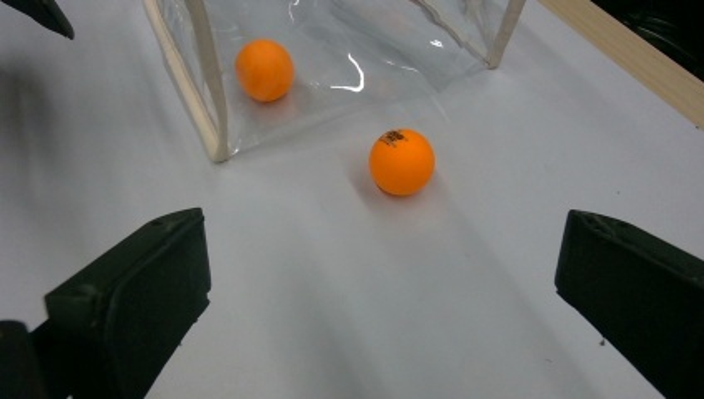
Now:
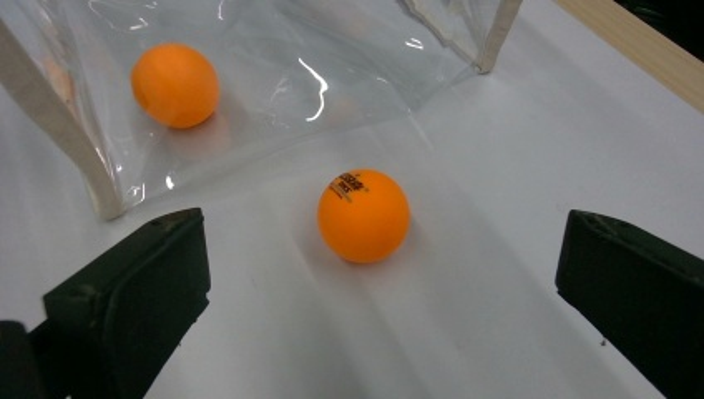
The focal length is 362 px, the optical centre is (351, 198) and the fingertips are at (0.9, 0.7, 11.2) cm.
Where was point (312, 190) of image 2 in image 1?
[363, 145]
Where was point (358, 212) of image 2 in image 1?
[400, 155]
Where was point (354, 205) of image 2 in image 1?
[397, 150]
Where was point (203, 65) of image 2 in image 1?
[283, 56]
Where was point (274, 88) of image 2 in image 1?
[332, 73]
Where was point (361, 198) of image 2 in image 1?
[402, 145]
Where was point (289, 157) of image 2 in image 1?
[344, 123]
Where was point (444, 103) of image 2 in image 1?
[459, 89]
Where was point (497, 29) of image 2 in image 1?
[502, 33]
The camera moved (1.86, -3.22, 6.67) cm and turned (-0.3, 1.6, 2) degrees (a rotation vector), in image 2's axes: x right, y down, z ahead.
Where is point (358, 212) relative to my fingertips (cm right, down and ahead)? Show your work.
Same point in image 1: (400, 155)
Lens distortion: small
Without the rotation = (400, 155) rotated by (0.3, -1.6, -2) degrees = (388, 152)
Shift in y = 152 - 212 = -60 px
Pixels from centre = 152 - 198 = -46 px
Depth = (focal length * move down - pixels from centre * move ahead) / shift = (362 * (-3.22) - (-46) * 6.67) / (-60) = (-1165.64 - (-306.82)) / (-60) = -858.82 / (-60) = 14.3 cm
Right of the camera = (x - centre x) * depth / focal length = (358 - 351) * 14.3 / 362 = 0.3 cm
Down from the camera = (y - centre y) * depth / focal length = (212 - 198) * 14.3 / 362 = 0.6 cm
Offset = (right, down, depth) - fingertips = (0.3, 0.6, 14.3) - (0.9, 0.7, 11.2) = (-0.6, -0.1, 3.1) cm
Is that point where the fingertips would close? no
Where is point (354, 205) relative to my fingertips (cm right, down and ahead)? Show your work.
Same point in image 1: (397, 150)
Lens distortion: small
Without the rotation = (397, 150) rotated by (0.3, -1.6, -2) degrees = (385, 147)
Shift in y = 147 - 205 = -58 px
Pixels from centre = 147 - 198 = -51 px
Depth = (focal length * move down - pixels from centre * move ahead) / shift = (362 * (-3.22) - (-51) * 6.67) / (-58) = (-1165.64 - (-340.17)) / (-58) = -825.47 / (-58) = 14.2 cm
Right of the camera = (x - centre x) * depth / focal length = (354 - 351) * 14.2 / 362 = 0.1 cm
Down from the camera = (y - centre y) * depth / focal length = (205 - 198) * 14.2 / 362 = 0.3 cm
Offset = (right, down, depth) - fingertips = (0.1, 0.3, 14.2) - (0.9, 0.7, 11.2) = (-0.8, -0.4, 3.0) cm
Is that point where the fingertips would close? no
